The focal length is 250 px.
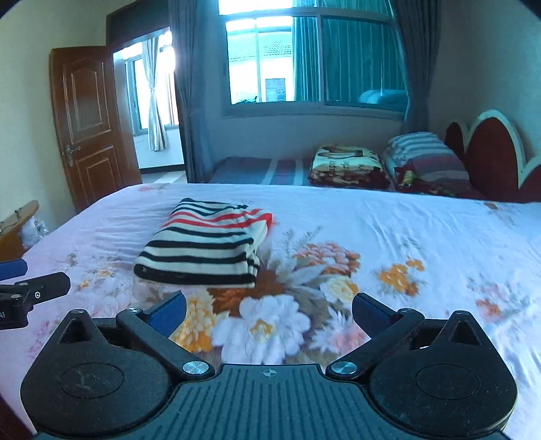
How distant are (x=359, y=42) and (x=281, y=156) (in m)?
1.316

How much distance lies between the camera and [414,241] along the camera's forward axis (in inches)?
18.25

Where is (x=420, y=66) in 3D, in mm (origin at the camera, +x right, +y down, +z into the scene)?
(1243, -1413, 1495)

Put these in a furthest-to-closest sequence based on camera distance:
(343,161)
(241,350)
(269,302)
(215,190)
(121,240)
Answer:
(343,161) > (215,190) > (121,240) > (269,302) > (241,350)

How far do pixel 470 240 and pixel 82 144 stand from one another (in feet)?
8.346

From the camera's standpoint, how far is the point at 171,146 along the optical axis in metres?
3.522

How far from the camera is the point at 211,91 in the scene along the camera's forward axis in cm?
187.1

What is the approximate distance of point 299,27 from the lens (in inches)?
64.77

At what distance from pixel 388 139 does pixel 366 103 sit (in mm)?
391

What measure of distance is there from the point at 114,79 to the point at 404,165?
2744 millimetres

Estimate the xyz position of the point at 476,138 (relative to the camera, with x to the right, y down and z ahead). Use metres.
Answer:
(1.535, -0.718, 1.322)

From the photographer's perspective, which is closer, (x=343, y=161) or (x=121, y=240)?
(x=121, y=240)

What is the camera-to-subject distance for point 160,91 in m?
3.208

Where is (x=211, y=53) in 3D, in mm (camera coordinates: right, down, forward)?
(-519, -1535, 1687)

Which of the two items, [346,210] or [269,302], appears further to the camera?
[346,210]

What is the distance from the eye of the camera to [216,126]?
6.599 ft

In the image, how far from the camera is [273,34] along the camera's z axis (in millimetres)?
1716

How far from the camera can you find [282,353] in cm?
27.0

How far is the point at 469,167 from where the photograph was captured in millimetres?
1457

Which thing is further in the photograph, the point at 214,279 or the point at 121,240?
the point at 121,240

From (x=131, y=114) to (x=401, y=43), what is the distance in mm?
4035

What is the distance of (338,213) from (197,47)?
192.2 centimetres

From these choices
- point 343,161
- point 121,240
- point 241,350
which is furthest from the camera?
point 343,161
